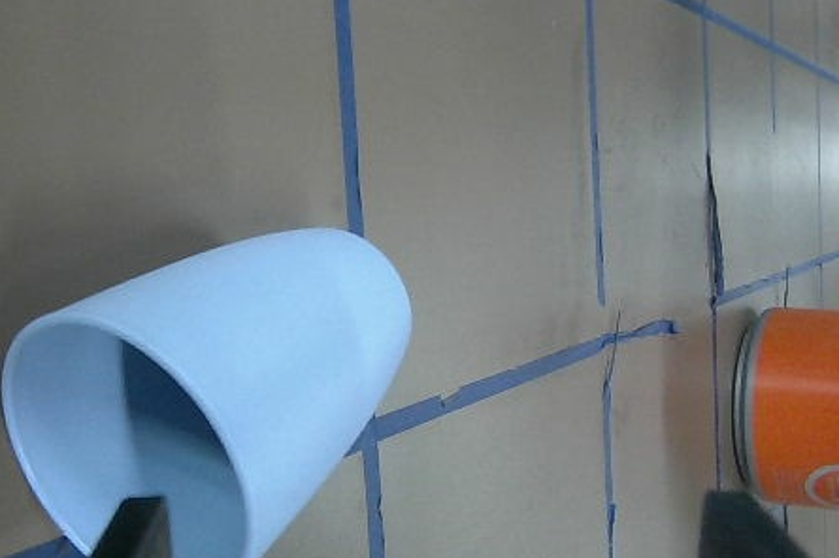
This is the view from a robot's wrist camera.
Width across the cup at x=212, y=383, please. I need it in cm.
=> 7.1
